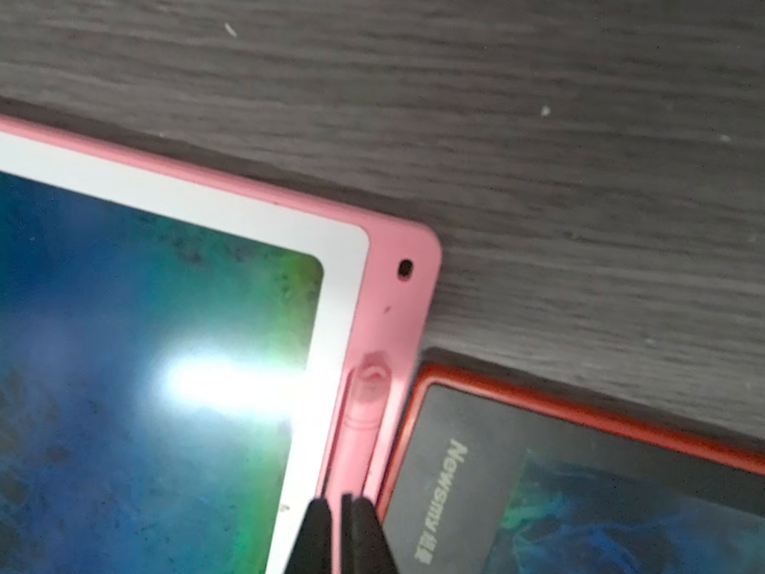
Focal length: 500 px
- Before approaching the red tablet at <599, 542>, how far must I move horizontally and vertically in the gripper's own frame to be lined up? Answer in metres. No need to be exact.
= right by 0.06 / down by 0.03
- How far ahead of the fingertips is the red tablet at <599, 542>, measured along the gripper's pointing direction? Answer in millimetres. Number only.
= 15
